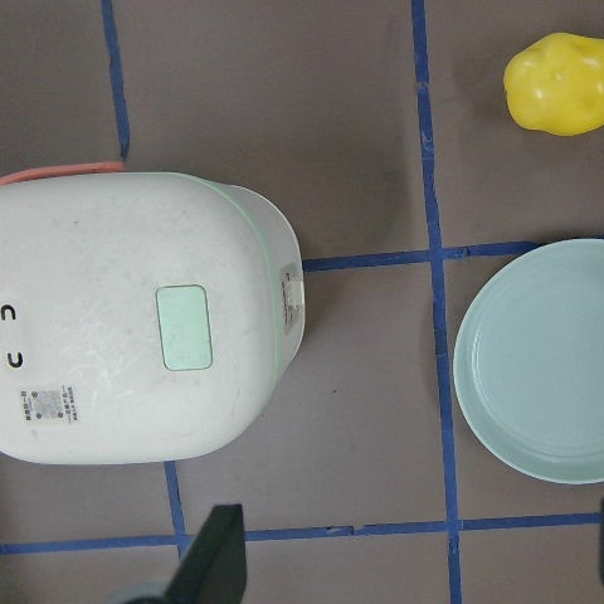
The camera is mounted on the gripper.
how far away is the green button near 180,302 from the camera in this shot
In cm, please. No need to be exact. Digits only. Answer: 31
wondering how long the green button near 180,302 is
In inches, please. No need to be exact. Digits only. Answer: 2
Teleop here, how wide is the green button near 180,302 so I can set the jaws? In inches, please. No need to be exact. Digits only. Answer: 1
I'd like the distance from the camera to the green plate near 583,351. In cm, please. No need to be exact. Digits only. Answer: 48
